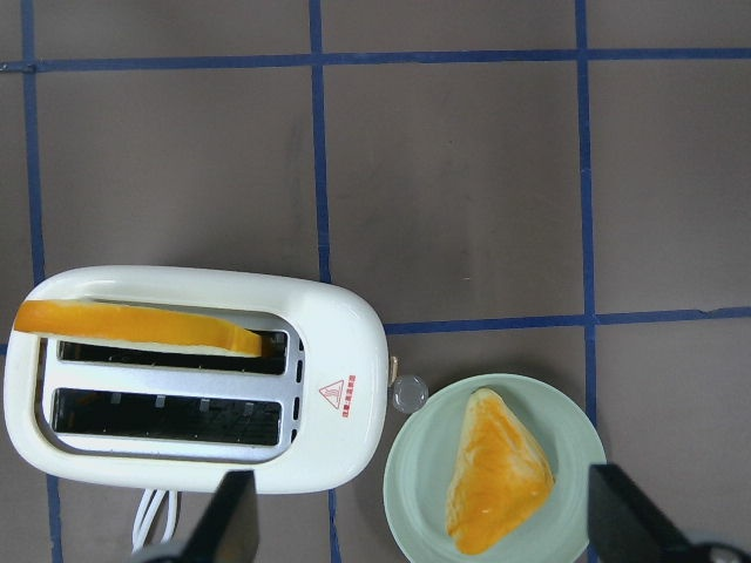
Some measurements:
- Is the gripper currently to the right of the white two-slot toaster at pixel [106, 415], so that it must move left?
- Yes.
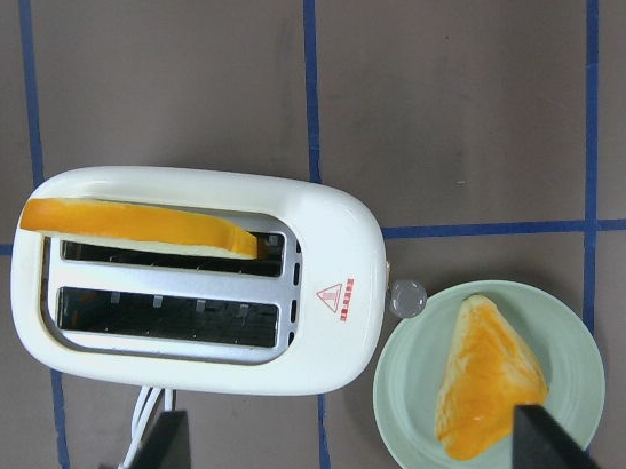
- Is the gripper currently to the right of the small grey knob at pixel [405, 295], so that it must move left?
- No.
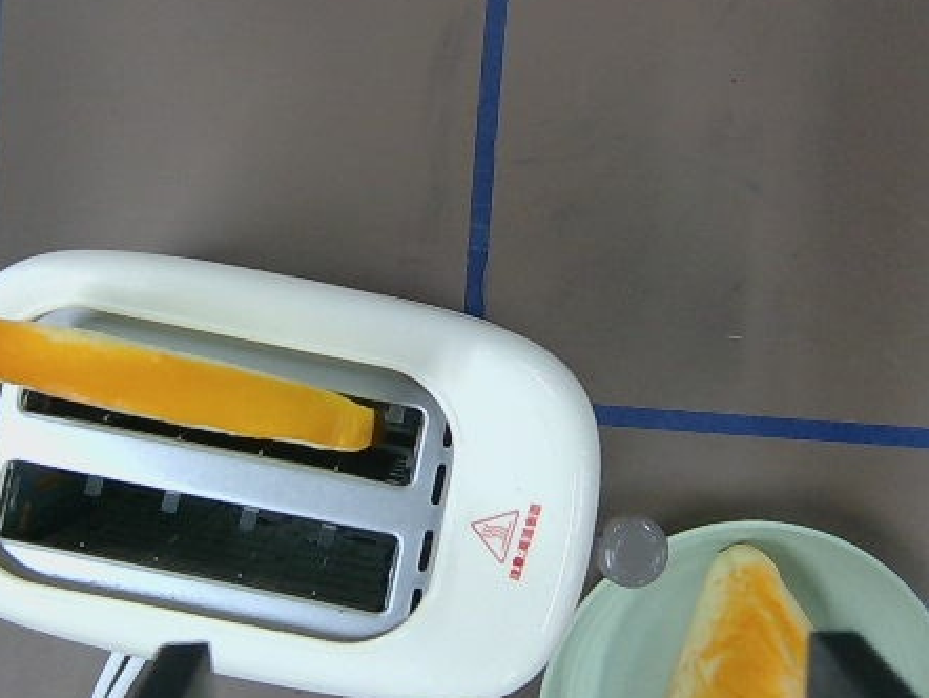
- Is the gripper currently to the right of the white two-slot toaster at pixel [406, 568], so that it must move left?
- Yes.
